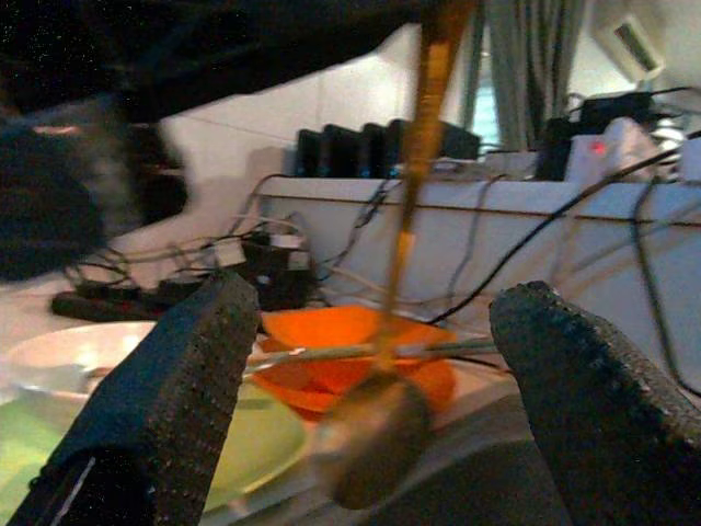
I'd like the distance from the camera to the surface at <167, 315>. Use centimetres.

It's roughly 8.1cm from the lens.

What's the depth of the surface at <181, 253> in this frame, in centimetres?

It's 83.0cm away.

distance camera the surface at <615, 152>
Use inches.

Approximately 18.0in.

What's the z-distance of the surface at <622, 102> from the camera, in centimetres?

49.1cm.

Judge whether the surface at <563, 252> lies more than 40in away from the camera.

No

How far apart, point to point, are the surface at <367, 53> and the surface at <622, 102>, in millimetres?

Approximately 515mm.

